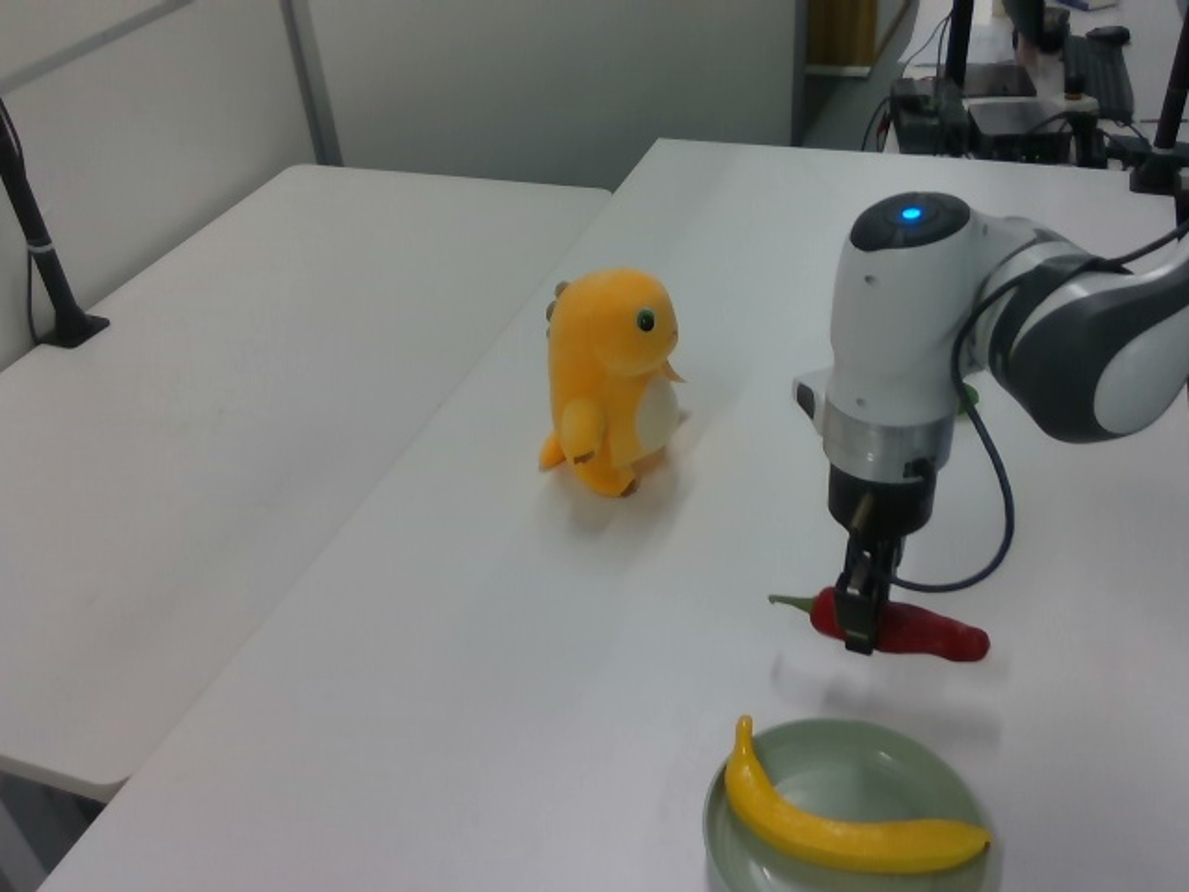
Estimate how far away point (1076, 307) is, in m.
0.662
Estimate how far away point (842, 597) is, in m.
0.804
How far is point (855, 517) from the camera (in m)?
0.798
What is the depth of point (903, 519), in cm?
78.9
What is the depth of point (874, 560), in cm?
80.8
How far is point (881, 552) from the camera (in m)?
0.815
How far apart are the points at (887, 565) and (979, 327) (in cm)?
19.7
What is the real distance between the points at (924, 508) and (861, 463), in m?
0.069
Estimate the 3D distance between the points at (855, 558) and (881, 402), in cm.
13.8
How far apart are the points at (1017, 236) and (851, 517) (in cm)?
21.8
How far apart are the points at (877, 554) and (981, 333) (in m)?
0.178
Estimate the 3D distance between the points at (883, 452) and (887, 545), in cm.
10.8
